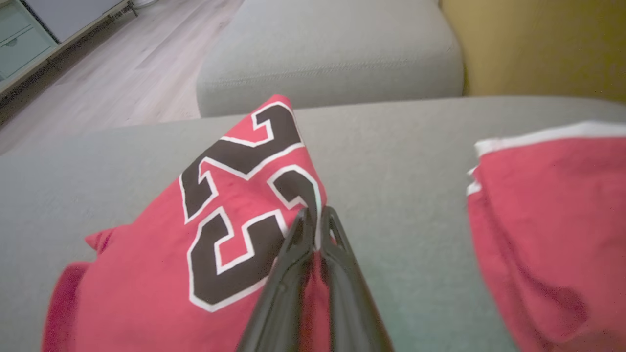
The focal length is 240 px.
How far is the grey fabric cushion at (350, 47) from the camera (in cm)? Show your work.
Physical span ~ 50.4 cm
Opposite edges: (205, 60), (455, 39)
Apparent span = sqrt((455 - 205)**2 + (60 - 39)**2) = 251 px
Distance = focal length * physical span / apparent span = 240 * 50.4 / 251 = 48.2 cm
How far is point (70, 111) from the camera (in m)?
1.303
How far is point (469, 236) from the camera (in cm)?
17.4
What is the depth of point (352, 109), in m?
0.307
